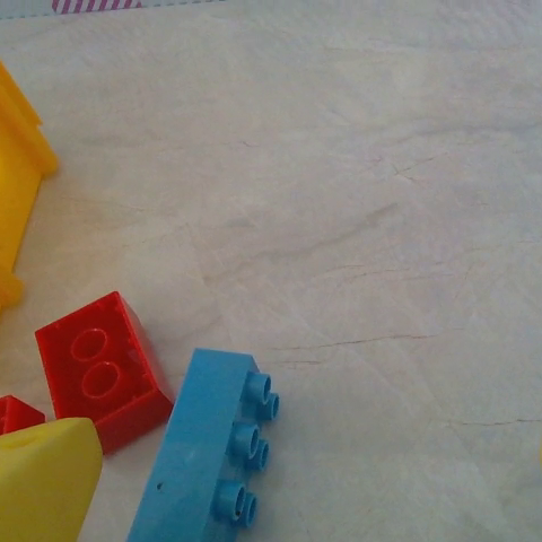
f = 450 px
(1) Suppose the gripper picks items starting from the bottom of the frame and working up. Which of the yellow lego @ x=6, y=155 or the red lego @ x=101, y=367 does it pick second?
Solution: The yellow lego
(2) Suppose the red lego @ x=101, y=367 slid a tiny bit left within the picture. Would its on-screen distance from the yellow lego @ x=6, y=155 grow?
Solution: No
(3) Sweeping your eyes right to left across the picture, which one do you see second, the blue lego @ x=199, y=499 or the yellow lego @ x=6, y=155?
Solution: The yellow lego
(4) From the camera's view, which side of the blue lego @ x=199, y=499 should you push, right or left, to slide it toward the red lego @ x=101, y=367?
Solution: Right
